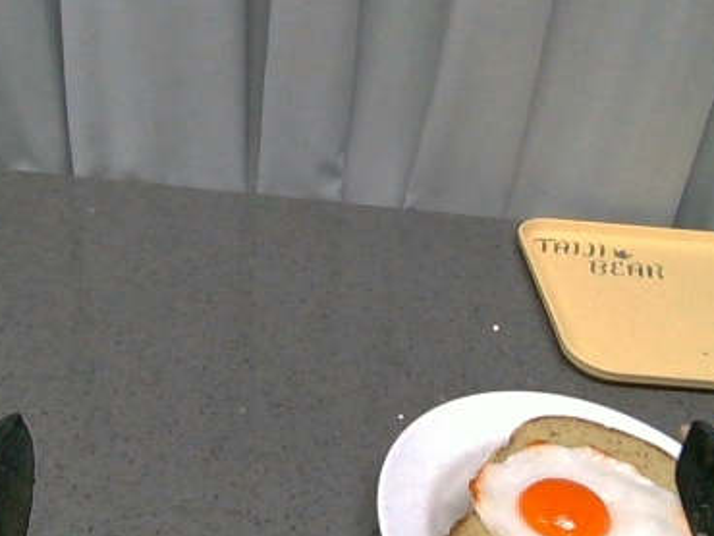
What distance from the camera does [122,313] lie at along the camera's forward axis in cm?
56.2

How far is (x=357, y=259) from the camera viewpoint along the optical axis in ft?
2.22

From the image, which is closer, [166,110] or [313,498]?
[313,498]

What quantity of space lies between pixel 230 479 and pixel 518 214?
42.9cm

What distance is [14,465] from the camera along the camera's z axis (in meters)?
0.09

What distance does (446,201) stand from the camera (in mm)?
747

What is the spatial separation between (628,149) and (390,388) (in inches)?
13.62

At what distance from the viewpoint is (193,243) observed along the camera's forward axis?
66.7 centimetres

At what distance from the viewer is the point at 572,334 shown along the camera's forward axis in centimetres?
59.2

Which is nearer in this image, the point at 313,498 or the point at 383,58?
the point at 313,498

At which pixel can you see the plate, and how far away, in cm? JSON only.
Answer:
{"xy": [425, 504], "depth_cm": 41.0}

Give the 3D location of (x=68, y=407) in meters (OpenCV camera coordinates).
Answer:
(-0.181, 0.088, 0.465)

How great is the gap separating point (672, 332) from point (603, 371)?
0.10m

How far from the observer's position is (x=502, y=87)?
68.6cm

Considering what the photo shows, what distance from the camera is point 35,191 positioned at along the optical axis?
2.371 feet

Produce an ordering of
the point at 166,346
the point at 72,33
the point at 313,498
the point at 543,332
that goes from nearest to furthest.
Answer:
the point at 313,498 < the point at 166,346 < the point at 543,332 < the point at 72,33

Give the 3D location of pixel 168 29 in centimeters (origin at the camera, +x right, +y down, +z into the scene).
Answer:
(-16.7, -21.1, 67.7)

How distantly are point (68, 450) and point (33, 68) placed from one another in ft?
1.41
